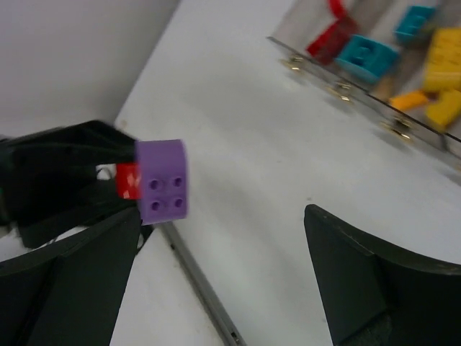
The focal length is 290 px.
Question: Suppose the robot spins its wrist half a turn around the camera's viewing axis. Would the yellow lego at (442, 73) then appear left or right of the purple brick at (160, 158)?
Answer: left

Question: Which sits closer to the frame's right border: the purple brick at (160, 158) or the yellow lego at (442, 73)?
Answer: the yellow lego

